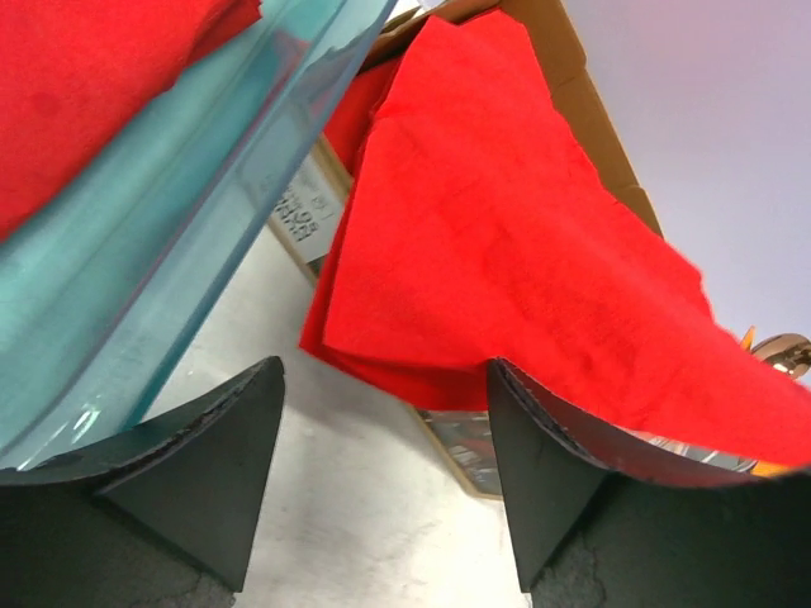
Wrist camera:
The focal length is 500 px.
**Question:** In a per-half count of items, which half's total, right or left, does the napkin at pixel (x=85, y=62) not add to?
**Answer:** right

**Question:** To get the napkin at pixel (x=85, y=62) centred in the shot as soon as possible, should the camera turn right or left?
**Answer:** left

